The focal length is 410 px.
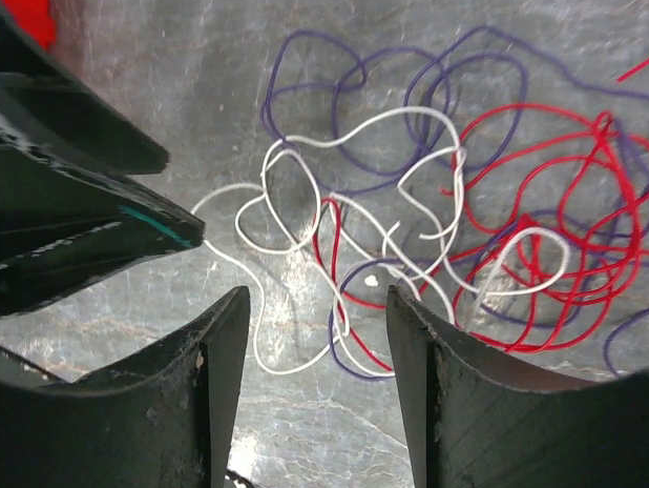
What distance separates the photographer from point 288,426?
9.73 inches

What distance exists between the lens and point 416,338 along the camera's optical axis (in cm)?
10.6

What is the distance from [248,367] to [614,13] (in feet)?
0.862

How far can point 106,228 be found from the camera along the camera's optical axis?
0.483ft

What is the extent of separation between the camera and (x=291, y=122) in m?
0.234

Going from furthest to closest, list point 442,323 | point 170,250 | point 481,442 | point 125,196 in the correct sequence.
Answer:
point 170,250 → point 125,196 → point 442,323 → point 481,442

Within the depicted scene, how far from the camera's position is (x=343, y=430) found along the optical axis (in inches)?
9.33

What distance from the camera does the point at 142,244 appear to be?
0.161 meters

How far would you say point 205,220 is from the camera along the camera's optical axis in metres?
0.254

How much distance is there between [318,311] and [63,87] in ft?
0.532

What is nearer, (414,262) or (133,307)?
(414,262)

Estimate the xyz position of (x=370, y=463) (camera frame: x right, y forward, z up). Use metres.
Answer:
(0.026, 0.234, -0.126)

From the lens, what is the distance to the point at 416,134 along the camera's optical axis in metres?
0.214

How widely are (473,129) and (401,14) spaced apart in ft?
0.233

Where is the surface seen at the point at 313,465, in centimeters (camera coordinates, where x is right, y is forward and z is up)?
(-0.7, 24.4, -13.3)

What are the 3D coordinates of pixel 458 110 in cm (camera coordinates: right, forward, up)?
(6.8, 20.8, 6.7)

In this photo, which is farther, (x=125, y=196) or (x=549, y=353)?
(x=549, y=353)

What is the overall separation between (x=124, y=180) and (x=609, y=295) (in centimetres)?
21.7

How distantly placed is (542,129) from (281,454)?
9.15 inches

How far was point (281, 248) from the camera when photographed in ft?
0.789

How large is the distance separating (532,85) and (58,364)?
1.162 feet

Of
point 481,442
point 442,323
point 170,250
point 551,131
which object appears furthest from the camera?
point 551,131

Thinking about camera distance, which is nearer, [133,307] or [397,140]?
[397,140]
